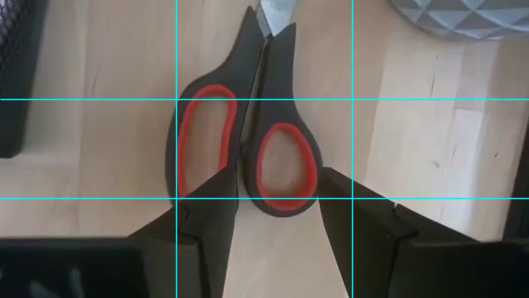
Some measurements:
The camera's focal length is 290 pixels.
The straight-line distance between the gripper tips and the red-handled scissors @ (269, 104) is 4.0 centimeters.
